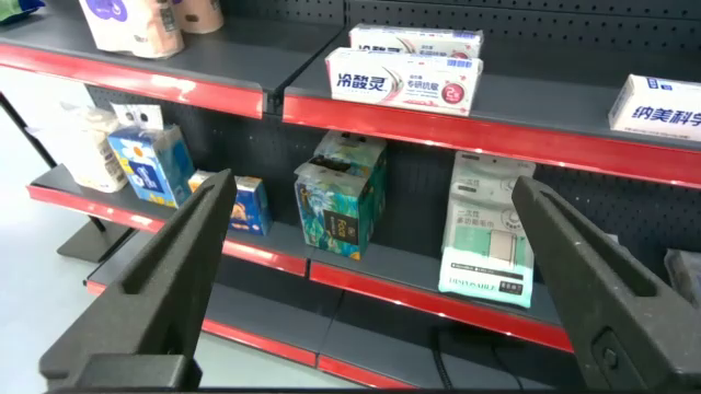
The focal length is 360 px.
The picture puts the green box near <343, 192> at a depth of 66 centimetres.
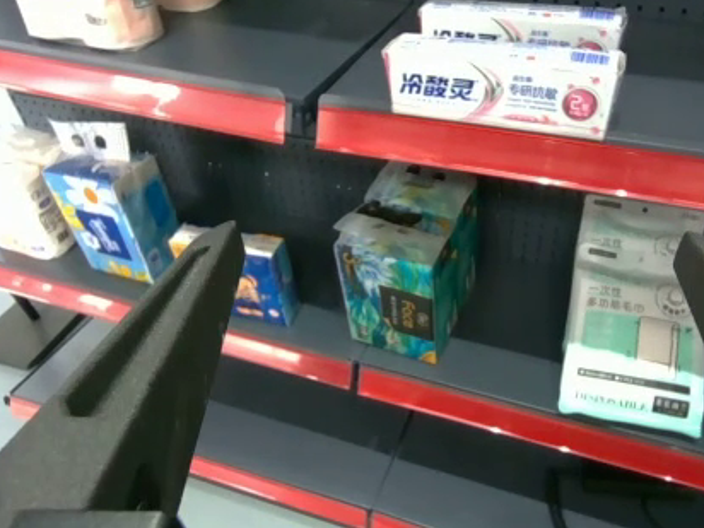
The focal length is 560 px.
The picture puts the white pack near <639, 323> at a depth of 68 centimetres.
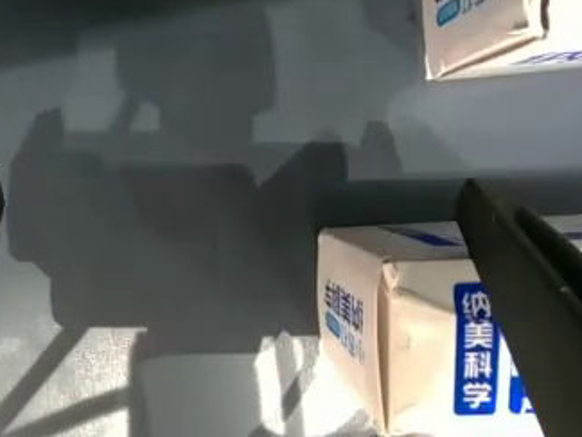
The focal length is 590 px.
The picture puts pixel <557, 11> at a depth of 13 centimetres.
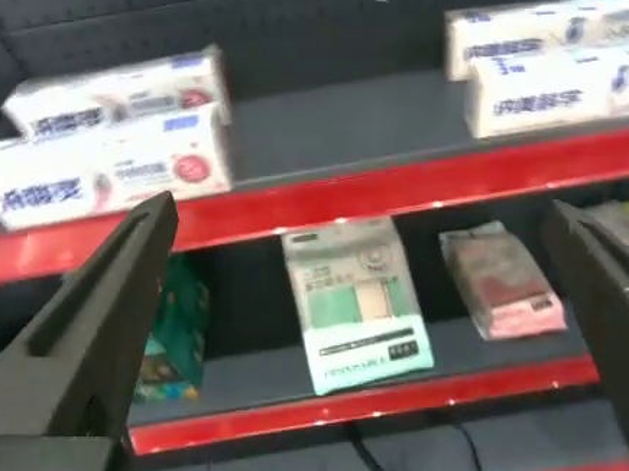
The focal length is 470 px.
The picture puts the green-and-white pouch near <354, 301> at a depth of 68 centimetres.
